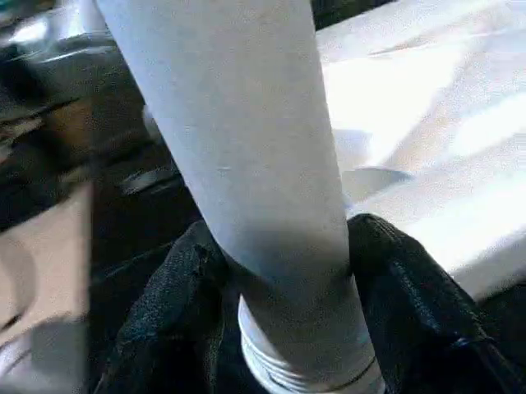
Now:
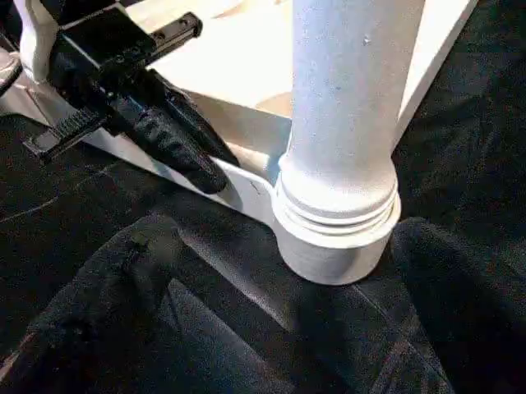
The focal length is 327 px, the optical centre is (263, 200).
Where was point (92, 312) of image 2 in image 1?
on the gripper
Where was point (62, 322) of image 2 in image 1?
on the gripper
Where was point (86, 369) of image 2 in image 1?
on the gripper
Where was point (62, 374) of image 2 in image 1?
on the gripper
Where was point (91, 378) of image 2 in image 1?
on the gripper
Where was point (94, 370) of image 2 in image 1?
on the gripper
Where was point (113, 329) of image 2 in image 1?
on the gripper
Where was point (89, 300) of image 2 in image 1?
on the gripper
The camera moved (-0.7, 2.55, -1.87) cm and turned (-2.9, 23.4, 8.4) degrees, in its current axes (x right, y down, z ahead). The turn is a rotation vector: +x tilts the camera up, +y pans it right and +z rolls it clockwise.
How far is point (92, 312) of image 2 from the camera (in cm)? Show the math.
Match in image 1: it moves with the camera, so can't triangulate
Estimated depth ≈ 6.4 cm
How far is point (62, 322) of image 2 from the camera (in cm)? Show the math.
Match in image 1: it moves with the camera, so can't triangulate
Estimated depth ≈ 5.9 cm
